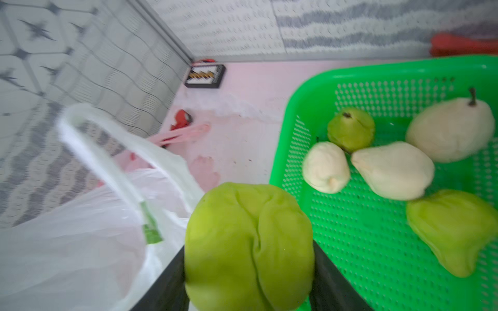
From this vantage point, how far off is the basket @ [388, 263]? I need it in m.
I'd say 0.24 m.
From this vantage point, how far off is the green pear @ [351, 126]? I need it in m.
I'd say 0.24 m.
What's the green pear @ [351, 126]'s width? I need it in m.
Around 0.07 m, I'd say.
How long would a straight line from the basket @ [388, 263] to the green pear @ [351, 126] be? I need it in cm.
I get 18 cm.
